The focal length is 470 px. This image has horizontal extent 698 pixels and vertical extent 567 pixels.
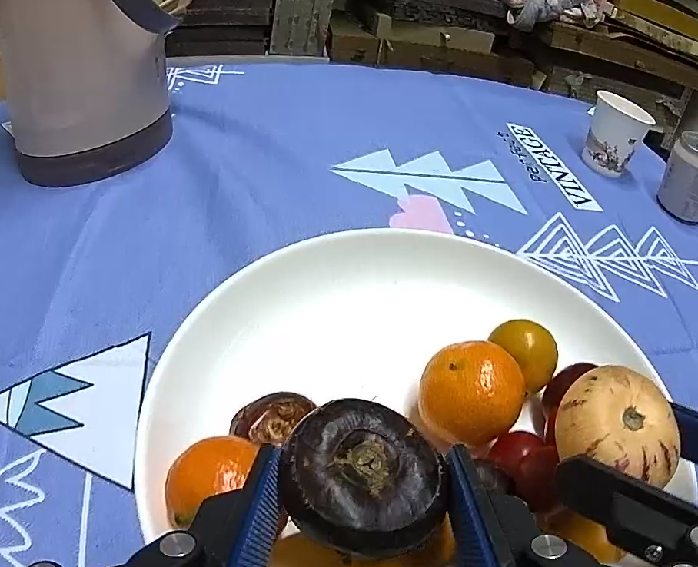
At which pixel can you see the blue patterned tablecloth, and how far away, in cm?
(224, 184), 35.6 cm

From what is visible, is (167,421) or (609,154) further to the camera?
(609,154)

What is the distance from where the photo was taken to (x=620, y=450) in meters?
0.114

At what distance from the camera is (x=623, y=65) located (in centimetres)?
121.4

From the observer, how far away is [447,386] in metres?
0.188

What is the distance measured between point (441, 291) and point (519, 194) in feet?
0.606

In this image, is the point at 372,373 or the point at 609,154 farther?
the point at 609,154

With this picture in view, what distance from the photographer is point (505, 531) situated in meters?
0.078

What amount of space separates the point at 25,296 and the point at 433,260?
10.18 inches

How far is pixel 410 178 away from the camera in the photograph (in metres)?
0.392

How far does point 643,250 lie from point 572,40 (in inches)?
42.63

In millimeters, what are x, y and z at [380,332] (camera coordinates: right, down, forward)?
(17, 26, 253)

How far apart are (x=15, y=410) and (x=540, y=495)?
0.823 ft

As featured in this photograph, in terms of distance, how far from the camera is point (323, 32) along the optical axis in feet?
4.056

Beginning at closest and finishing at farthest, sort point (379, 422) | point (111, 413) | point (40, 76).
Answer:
1. point (379, 422)
2. point (111, 413)
3. point (40, 76)

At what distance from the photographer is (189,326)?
0.667ft

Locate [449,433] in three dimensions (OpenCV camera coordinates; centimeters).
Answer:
(4.2, 6.3, 18.8)

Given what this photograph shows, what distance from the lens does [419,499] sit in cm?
10.0
